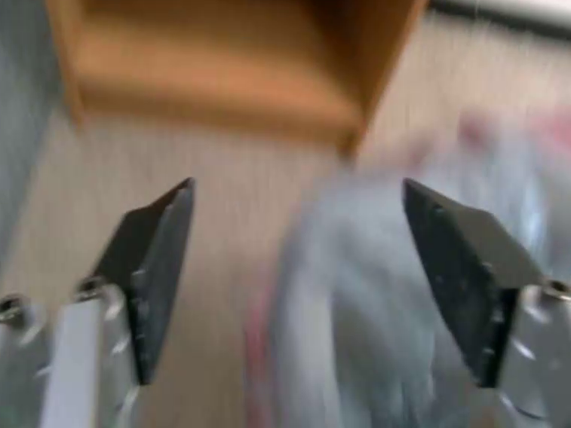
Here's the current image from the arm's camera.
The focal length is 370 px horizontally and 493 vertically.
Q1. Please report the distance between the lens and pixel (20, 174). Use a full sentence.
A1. Measured from the camera, pixel (20, 174) is 16.8 inches away.

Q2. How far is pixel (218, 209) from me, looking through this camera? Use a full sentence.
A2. Pixel (218, 209) lies at roughly 18.4 inches from the camera.

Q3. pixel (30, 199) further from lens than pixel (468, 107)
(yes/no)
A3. no

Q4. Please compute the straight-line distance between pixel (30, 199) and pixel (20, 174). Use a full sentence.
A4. The vector from pixel (30, 199) to pixel (20, 174) has a length of 1.3 inches.

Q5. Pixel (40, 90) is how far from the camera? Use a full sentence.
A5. The z-distance from the camera to pixel (40, 90) is 19.2 inches.

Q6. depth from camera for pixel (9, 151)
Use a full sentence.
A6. The estimated depth of pixel (9, 151) from the camera is 17.2 inches.

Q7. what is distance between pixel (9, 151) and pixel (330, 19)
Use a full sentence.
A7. As the crow flies, pixel (9, 151) to pixel (330, 19) is 18.6 inches.

